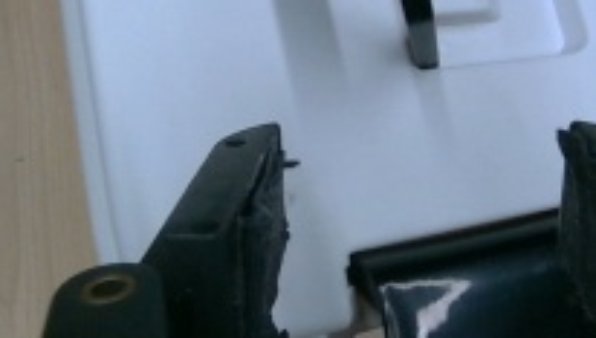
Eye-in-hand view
Report the depth value at the spot at pixel x=588, y=206. Roughly is fine. Reply in plain English. From where the picture was taken, the spot at pixel x=588, y=206 is about 89 millimeters away.
How far does the spot at pixel x=473, y=299 lie from the point of view of this shot? Roughly is fine. Reply in plain English. The spot at pixel x=473, y=299 has a depth from the camera of 149 millimeters.
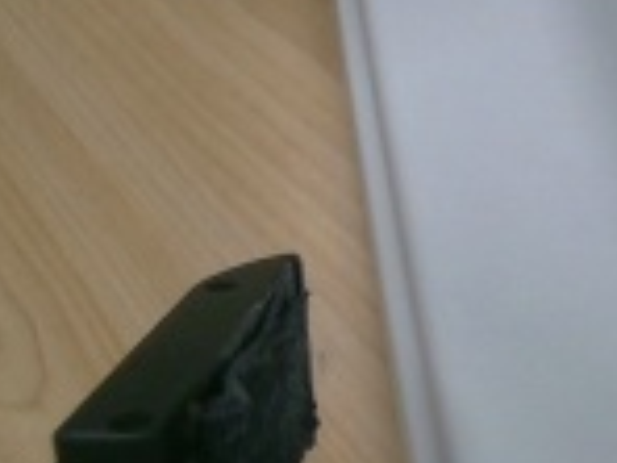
Report the depth value at the spot at pixel x=64, y=210. Roughly is fine. Reply in plain English. From where the picture was taken, the spot at pixel x=64, y=210 is about 216 millimeters away.
How far does the spot at pixel x=377, y=214 lie from the point of view of this shot? Roughly is fine. Reply in plain English. The spot at pixel x=377, y=214 has a depth from the camera of 187 millimeters.
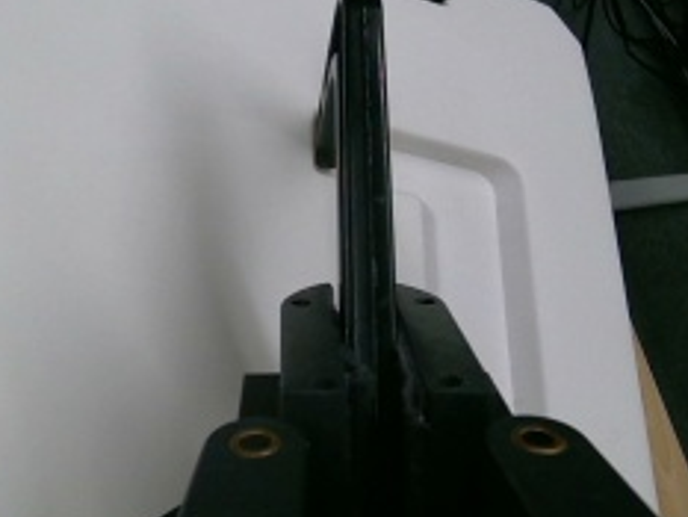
Report the depth value at the spot at pixel x=639, y=45. Roughly is fine. Reply in plain English. From where the picture was taken, the spot at pixel x=639, y=45 is about 1704 millimeters away.
How far does the spot at pixel x=597, y=22 lie from the point of view of this shot? Roughly is fine. Reply in plain English. The spot at pixel x=597, y=22 has a depth from the camera of 1655 millimeters.
